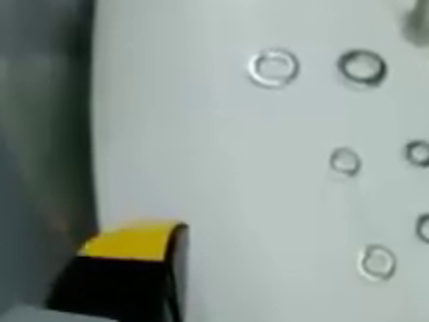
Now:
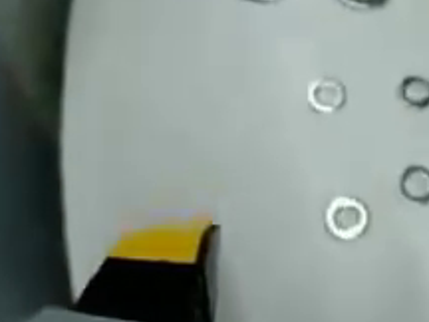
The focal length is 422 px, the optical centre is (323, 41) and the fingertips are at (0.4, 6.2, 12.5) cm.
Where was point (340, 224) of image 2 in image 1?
[369, 269]
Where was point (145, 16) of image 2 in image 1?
[165, 104]
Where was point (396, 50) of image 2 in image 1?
[397, 120]
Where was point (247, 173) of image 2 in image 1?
[279, 235]
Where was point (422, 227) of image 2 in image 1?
out of view
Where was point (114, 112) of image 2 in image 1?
[146, 190]
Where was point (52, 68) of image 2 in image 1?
[60, 154]
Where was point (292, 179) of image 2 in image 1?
[321, 236]
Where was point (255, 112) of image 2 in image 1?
[279, 182]
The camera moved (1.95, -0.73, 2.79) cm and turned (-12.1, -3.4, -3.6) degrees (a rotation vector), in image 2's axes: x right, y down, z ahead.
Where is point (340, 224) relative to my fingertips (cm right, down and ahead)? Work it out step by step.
In image 1: (369, 269)
Lens distortion: too large to triangulate
Depth ≈ 16.7 cm
Right of the camera ≈ 0.7 cm
Down from the camera ≈ 7.7 cm
Offset = (right, down, depth) − fingertips = (0.7, 7.7, 16.7) − (0.4, 6.2, 12.5) = (0.3, 1.5, 4.2) cm
Between the fingers? no
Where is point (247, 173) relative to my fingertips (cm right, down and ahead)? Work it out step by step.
In image 1: (279, 235)
Lens distortion: large, but it has little effect on this depth
Without the rotation = (279, 235) rotated by (12.1, 3.4, 3.6) degrees = (298, 133)
Disparity in x = 298 − 247 = 51 px
Pixels from centre = 298 − 323 = -25 px
Depth = (focal length × move right − pixels from centre × move ahead) / disparity = (422 × 1.95 − (-25) × 2.79) / 51 = (822.9 − (-69.75)) / 51 = 892.65 / 51 = 17.5 cm
Right of the camera ≈ -3.3 cm
Down from the camera ≈ 5.7 cm
Offset = (right, down, depth) − fingertips = (-3.3, 5.7, 17.5) − (0.4, 6.2, 12.5) = (-3.7, -0.5, 5.0) cm
Between the fingers? no
